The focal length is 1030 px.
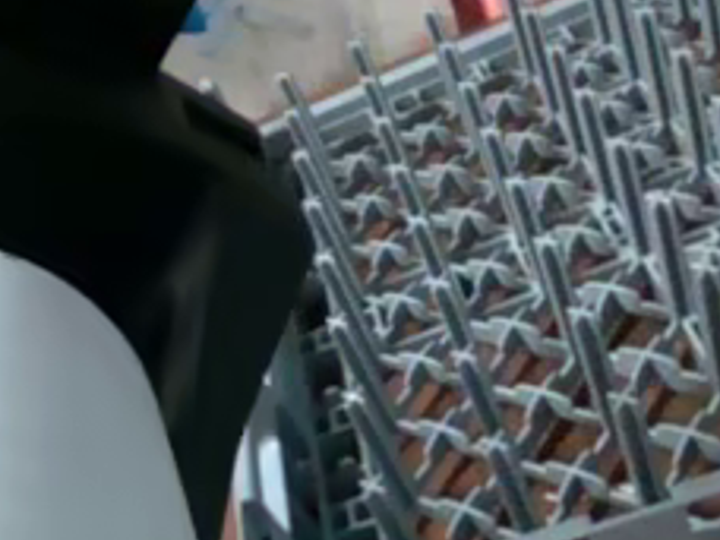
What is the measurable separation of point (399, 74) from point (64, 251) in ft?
2.139

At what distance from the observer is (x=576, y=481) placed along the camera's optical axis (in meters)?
0.486

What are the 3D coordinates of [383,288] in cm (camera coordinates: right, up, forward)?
(1.2, -1.2, 62.9)

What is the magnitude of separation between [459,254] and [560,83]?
0.121 m

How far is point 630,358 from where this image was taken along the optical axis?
52.6 centimetres

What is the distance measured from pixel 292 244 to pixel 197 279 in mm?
18

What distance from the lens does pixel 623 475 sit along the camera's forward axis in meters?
0.500

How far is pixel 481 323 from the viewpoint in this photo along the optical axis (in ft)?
1.910

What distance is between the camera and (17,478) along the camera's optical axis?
8.2 centimetres

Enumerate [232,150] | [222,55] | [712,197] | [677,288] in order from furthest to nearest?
[222,55] → [712,197] → [677,288] → [232,150]

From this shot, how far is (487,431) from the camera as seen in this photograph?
0.513 m

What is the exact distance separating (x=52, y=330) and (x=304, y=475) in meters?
0.437

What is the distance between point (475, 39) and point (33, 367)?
2.360 feet

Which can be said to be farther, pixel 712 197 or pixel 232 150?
pixel 712 197

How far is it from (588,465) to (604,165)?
0.206 meters

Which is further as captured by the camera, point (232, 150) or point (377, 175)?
point (377, 175)

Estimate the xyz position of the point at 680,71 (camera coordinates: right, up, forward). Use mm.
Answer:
(172, 107, 592)

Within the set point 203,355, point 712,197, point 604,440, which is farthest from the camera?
point 712,197

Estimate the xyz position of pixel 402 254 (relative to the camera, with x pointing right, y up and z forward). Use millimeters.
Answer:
(24, 9, 648)

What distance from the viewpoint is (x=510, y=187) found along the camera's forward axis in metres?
0.639

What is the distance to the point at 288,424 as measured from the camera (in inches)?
21.28

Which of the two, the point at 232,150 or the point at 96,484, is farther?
the point at 232,150

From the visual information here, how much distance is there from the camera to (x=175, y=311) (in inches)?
6.14
